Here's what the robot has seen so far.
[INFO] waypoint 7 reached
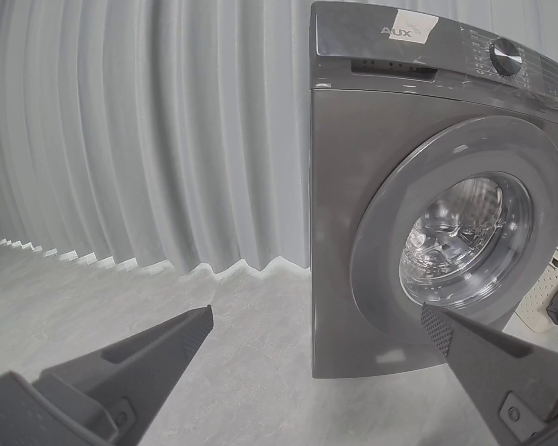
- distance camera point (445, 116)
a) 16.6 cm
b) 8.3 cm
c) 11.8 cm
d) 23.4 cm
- d
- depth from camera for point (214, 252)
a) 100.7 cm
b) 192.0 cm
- a
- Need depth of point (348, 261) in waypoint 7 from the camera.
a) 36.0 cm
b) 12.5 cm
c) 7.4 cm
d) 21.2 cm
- a
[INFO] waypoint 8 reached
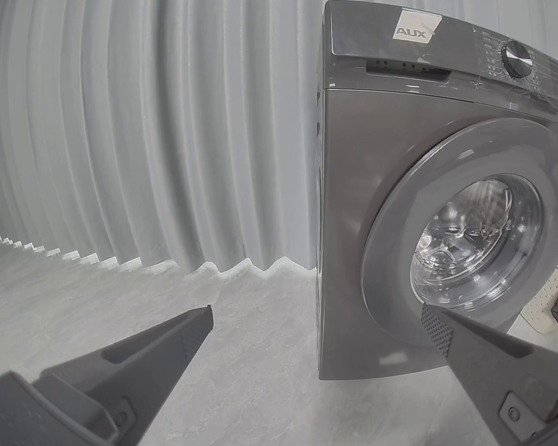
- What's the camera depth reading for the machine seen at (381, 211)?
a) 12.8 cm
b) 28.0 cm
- b
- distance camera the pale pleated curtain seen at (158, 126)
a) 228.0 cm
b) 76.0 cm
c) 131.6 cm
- b
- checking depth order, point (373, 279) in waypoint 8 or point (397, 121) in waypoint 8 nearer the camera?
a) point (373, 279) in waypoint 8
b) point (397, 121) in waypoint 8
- b
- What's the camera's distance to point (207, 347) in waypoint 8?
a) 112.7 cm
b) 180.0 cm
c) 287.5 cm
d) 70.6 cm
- d
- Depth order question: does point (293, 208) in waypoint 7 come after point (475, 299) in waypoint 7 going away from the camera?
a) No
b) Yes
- b
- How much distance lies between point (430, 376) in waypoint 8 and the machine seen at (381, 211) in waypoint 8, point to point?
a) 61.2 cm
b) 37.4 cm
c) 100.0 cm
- a
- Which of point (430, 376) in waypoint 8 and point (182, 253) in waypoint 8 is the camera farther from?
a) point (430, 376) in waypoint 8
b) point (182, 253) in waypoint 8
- b
